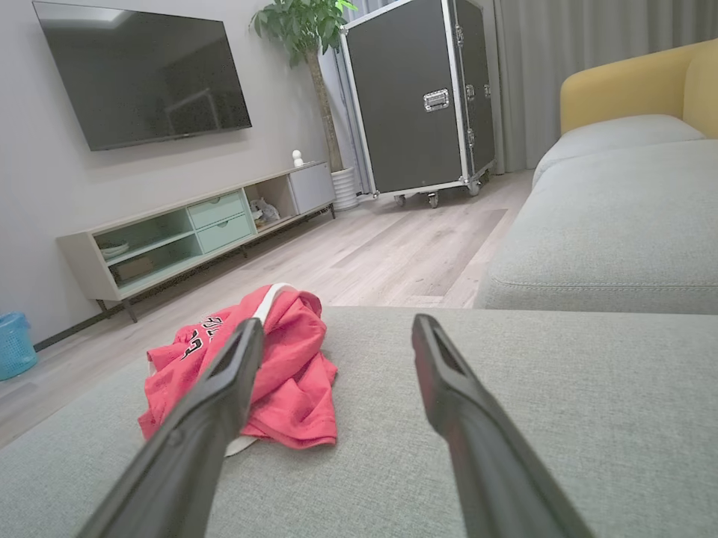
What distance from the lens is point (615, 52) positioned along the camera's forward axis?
278.3 cm

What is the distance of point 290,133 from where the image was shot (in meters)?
3.21

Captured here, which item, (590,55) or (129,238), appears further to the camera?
(590,55)

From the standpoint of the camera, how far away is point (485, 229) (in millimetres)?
1956

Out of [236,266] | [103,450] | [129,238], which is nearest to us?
[103,450]

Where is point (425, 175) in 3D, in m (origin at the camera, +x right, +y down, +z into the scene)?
(0.455, -0.636, 2.649)

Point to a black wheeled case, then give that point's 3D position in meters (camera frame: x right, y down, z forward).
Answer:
(422,97), at (0.396, -1.085, 2.469)

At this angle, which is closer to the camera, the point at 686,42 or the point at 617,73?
the point at 617,73

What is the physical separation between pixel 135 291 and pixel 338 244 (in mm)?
1160

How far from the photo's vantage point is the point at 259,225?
266.6 centimetres

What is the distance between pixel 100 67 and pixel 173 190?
72.5cm

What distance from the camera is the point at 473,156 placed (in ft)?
8.66

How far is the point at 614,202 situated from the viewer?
725 mm

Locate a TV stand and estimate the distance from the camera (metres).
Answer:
(189, 231), 2.079 metres

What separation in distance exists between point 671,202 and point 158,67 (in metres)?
2.52

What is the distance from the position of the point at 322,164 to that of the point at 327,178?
11.7cm

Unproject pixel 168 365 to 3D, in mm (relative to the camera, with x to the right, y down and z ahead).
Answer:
(-187, 94, 345)

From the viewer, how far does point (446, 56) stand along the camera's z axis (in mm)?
2324

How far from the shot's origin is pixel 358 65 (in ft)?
8.45
